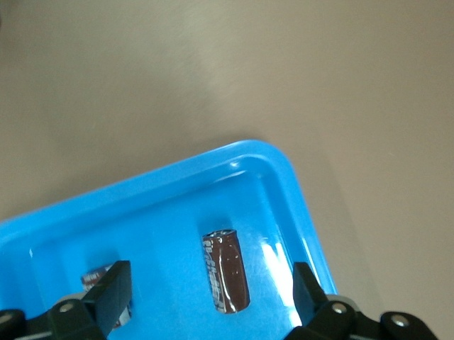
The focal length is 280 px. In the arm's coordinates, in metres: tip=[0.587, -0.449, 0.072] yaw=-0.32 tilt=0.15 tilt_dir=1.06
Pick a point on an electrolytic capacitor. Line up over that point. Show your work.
Electrolytic capacitor: pixel (228, 270)
Spot straight below the gripper: (214, 255)
Gap right in the image ≈ 0.010 m
Gap up in the image ≈ -0.012 m
Image right, in the arm's axes = (cos(yaw), sin(yaw)) = (cos(-0.32), sin(-0.32)) = (0.949, -0.315)
Image up, in the arm's axes = (-sin(yaw), cos(yaw)) = (0.315, 0.949)
Move = gap right × image right + gap up × image up = 0.010 × (0.949, -0.315) + (-0.012) × (0.315, 0.949) = (0.006, -0.015) m
Target = tip + move = (0.587, -0.449) + (0.006, -0.015) = (0.593, -0.464) m
Distance to move = √(0.006² + (-0.015)²) = 0.016 m
Already lined up (within 0.02 m)? 0.016 < 0.02, so yes
